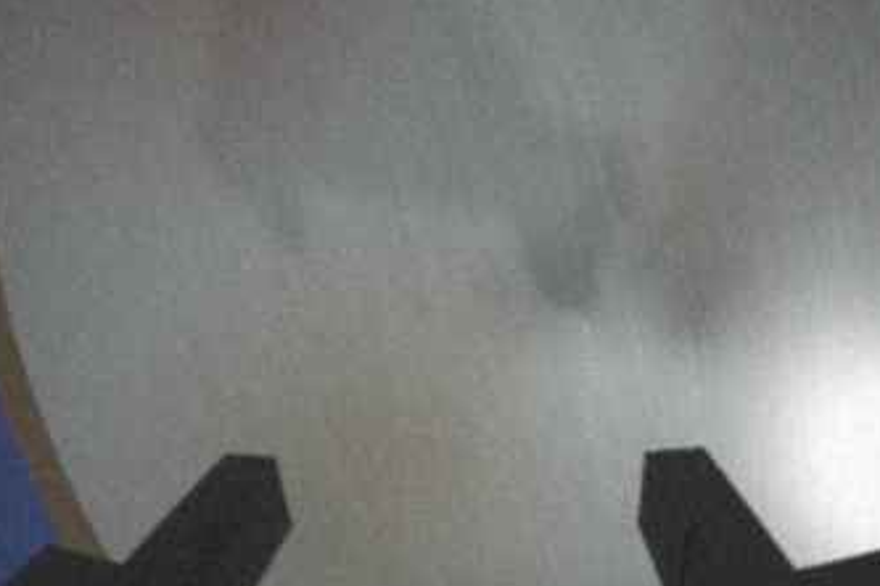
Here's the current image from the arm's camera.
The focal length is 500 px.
Point (500, 325) sits 7 centimeters from the gripper's fingertips.
From the end effector fingertips to point (558, 294) it is 7 centimeters.
